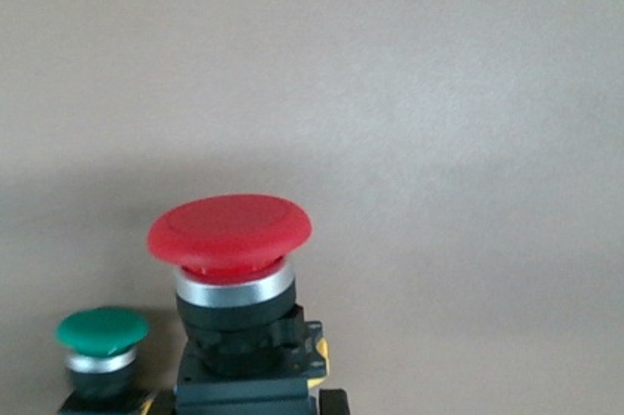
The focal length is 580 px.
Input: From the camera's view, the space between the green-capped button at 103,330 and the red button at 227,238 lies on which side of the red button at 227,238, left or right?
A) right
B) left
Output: B
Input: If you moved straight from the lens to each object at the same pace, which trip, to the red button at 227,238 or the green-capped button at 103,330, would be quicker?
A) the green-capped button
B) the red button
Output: B
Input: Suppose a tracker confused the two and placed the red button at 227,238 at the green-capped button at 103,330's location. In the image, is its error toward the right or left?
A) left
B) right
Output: A
